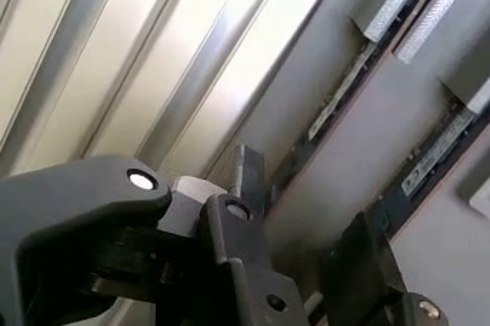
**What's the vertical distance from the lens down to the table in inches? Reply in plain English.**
The lens's height over the table is 7.0 in.

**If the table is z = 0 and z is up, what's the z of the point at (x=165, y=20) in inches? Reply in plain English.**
Measured up from the table, the point at (x=165, y=20) is at 0.0 in.

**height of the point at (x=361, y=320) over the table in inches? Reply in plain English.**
Measured up from the table, the point at (x=361, y=320) is at 3.0 in.

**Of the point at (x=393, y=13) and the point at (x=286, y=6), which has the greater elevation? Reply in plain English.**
Of the point at (x=393, y=13) and the point at (x=286, y=6), the point at (x=393, y=13) is higher.

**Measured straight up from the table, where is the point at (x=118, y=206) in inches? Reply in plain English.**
Measured up from the table, the point at (x=118, y=206) is at 3.6 in.

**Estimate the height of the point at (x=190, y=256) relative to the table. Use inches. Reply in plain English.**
Relative to the table, the height of the point at (x=190, y=256) is 3.2 in.

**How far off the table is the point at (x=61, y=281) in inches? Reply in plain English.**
The point at (x=61, y=281) is 3.9 in above the table.

